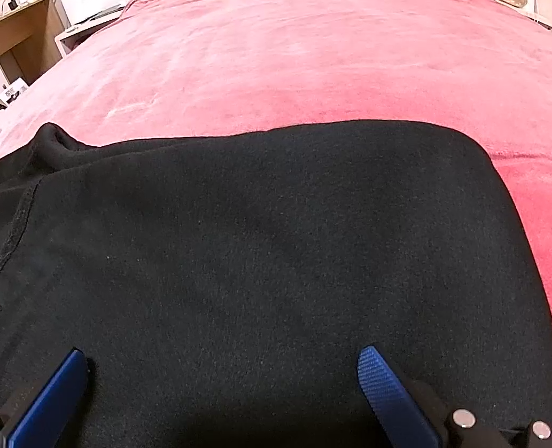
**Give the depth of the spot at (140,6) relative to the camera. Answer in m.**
It's roughly 0.945 meters from the lens.

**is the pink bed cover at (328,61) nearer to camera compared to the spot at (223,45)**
Yes.

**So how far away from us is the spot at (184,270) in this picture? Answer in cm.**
The spot at (184,270) sits about 12.0 centimeters away.

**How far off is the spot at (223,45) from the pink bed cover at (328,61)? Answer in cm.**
Approximately 14.2 centimeters.

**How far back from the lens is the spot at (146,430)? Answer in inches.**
Somewhere near 3.2 inches.

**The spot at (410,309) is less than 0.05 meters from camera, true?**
No.

